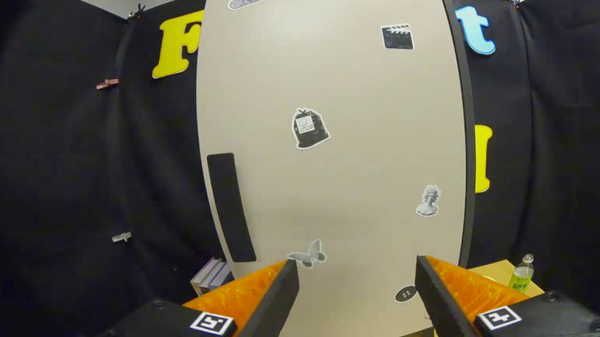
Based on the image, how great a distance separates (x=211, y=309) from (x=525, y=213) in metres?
0.76

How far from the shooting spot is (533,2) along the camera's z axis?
0.948 ft

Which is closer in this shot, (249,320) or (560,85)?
(249,320)

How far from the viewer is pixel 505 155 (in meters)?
0.46

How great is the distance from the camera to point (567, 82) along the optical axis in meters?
0.29

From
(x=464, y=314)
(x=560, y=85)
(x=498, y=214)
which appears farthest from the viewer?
(x=498, y=214)

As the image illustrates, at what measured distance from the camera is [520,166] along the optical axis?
1.510 feet

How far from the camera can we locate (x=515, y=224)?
19.41 inches

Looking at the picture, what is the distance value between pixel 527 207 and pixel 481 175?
0.706ft

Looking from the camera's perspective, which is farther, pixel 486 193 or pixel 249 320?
pixel 486 193

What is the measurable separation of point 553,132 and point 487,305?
0.63 metres

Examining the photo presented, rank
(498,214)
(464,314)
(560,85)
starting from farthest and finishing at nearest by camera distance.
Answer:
(498,214) > (560,85) > (464,314)

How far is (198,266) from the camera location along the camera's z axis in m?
0.71

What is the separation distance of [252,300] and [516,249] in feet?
2.57

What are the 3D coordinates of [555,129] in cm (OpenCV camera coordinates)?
(59.1, -9.8, 36.4)

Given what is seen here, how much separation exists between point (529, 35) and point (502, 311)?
0.76m

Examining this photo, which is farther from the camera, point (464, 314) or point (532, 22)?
point (532, 22)

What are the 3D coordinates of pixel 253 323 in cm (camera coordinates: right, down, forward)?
(-2.2, 6.8, 8.0)

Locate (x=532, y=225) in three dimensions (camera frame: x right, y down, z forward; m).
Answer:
(0.606, 0.194, 0.455)

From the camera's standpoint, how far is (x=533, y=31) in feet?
1.13

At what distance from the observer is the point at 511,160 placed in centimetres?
46.2

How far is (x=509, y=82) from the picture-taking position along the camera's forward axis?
422 mm

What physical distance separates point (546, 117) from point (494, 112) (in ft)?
0.52
